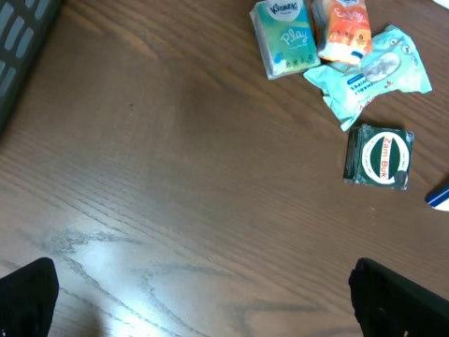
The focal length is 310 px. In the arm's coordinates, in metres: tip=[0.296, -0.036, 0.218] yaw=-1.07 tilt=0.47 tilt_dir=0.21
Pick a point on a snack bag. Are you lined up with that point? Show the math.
Snack bag: pixel (341, 19)
Spot straight below the gripper: (168, 198)
Gap right in the image ≈ 0.161 m
Gap up in the image ≈ 0.177 m
Image right, in the arm's axes = (cos(yaw), sin(yaw)) = (cos(-1.07), sin(-1.07)) = (0.480, -0.877)
Image up, in the arm's axes = (-sin(yaw), cos(yaw)) = (0.877, 0.480)
Move = gap right · image right + gap up · image up = 0.161 · (0.480, -0.877) + 0.177 · (0.877, 0.480) = (0.233, -0.056) m
Goal = tip + move = (0.296, -0.036) + (0.233, -0.056) = (0.529, -0.092) m
Length of the move = √(0.233² + (-0.056)²) = 0.240 m
Lined up (within 0.02 m)? 0.240 ≥ 0.02, so no
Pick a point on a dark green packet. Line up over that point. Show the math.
Dark green packet: pixel (379, 149)
Spot straight below the gripper: (168, 198)
Gap right in the image ≈ 0.221 m
Gap up in the image ≈ 0.054 m
Image right, in the arm's axes = (cos(yaw), sin(yaw)) = (cos(-1.07), sin(-1.07)) = (0.480, -0.877)
Image up, in the arm's axes = (-sin(yaw), cos(yaw)) = (0.877, 0.480)
Move = gap right · image right + gap up · image up = 0.221 · (0.480, -0.877) + 0.054 · (0.877, 0.480) = (0.153, -0.168) m
Goal = tip + move = (0.296, -0.036) + (0.153, -0.168) = (0.449, -0.204) m
Length of the move = √(0.153² + (-0.168)²) = 0.227 m
Lined up to begin with (within 0.02 m)? 0.227 ≥ 0.02, so no
